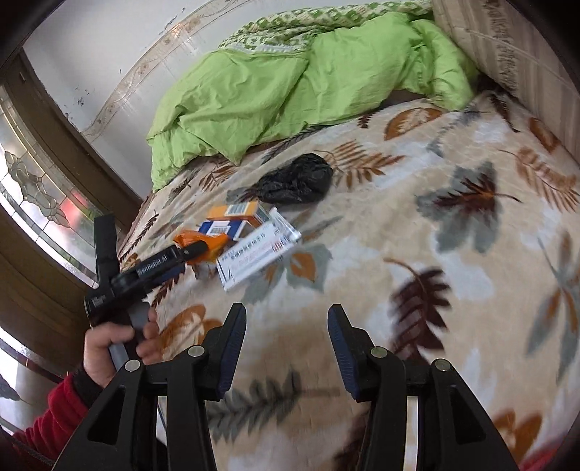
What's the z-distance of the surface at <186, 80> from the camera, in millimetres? 483mm
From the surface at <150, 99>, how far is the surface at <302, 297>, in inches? 42.2in
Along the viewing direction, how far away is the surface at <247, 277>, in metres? 0.288m
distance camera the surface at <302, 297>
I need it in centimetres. 23.7cm
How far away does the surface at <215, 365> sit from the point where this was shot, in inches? 2.9in
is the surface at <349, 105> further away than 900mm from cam no
